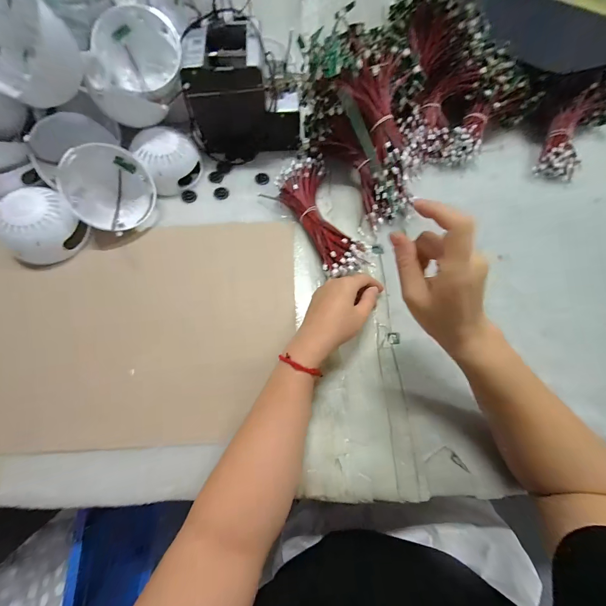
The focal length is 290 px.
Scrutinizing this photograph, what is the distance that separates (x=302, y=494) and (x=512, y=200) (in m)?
0.56

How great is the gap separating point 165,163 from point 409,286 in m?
0.41

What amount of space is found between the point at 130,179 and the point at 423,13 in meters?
0.52

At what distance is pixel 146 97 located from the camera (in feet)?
1.32

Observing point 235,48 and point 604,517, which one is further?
point 235,48

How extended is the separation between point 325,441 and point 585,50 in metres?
1.06

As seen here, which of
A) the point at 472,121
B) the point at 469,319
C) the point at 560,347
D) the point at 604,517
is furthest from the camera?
the point at 472,121

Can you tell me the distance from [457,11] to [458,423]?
59.0 cm

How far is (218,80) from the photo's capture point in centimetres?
41.2

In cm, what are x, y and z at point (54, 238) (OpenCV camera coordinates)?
(-34.8, -9.0, 40.4)

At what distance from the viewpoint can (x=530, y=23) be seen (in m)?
0.73

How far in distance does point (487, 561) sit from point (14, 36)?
3.083 feet

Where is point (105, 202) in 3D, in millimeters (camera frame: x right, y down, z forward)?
(-306, -156, 446)

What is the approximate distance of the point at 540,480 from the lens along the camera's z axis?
0.32 m

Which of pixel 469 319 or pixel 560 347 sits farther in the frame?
pixel 560 347

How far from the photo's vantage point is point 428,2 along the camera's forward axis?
0.43 meters

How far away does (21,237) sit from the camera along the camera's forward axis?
1.249ft

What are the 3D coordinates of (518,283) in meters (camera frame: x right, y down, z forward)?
(0.346, -0.031, 0.462)

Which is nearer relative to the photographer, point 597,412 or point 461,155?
point 597,412

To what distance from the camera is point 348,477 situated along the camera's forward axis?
13.53 inches

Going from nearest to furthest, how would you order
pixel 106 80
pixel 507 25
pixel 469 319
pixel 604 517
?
1. pixel 469 319
2. pixel 604 517
3. pixel 106 80
4. pixel 507 25

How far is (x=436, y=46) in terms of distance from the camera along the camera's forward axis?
0.45m

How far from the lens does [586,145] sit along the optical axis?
0.54 metres
